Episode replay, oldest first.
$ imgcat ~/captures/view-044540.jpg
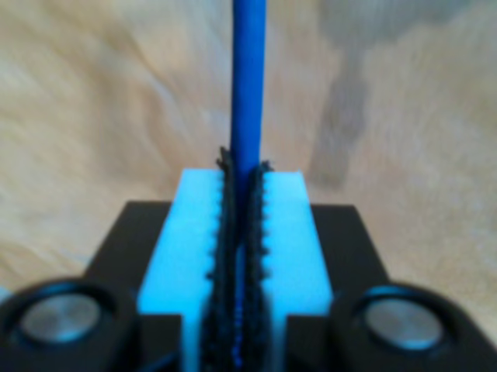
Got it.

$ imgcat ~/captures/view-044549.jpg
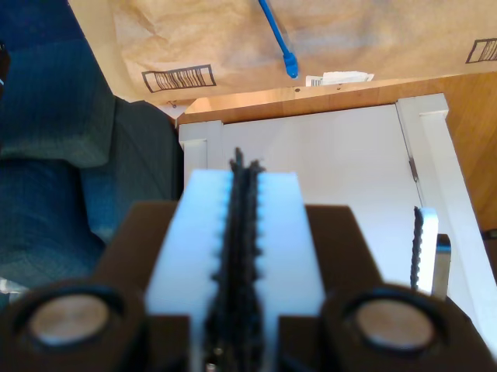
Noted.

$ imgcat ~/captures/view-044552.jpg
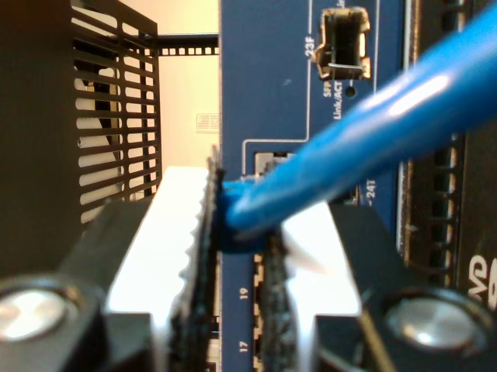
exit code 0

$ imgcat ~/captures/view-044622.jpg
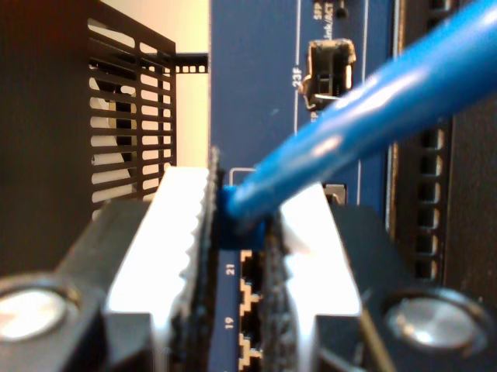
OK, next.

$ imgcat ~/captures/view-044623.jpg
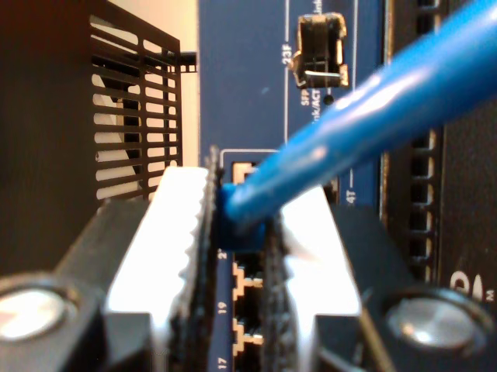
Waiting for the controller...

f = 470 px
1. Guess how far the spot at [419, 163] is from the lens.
0.096 m
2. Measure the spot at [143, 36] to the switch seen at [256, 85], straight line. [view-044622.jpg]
0.339 m
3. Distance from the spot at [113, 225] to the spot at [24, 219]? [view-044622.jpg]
0.223 m
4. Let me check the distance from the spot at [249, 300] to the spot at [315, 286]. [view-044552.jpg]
0.056 m
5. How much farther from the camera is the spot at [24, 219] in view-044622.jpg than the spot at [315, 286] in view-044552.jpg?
0.209 m
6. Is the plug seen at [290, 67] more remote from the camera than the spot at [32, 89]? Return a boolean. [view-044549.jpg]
False
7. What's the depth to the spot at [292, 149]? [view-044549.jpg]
2.135 m
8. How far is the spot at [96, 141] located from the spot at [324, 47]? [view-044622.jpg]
0.272 m
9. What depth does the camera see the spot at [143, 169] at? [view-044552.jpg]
0.467 m
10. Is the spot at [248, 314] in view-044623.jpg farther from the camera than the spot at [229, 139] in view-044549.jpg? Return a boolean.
False
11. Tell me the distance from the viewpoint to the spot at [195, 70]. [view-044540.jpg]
0.152 m
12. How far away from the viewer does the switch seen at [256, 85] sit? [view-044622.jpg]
0.113 m
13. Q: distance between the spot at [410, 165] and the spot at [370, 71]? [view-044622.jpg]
0.024 m
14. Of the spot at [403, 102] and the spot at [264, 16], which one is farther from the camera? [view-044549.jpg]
The spot at [403, 102]
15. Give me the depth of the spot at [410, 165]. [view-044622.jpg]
0.098 m
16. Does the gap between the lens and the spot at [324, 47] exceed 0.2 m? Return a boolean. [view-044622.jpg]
False
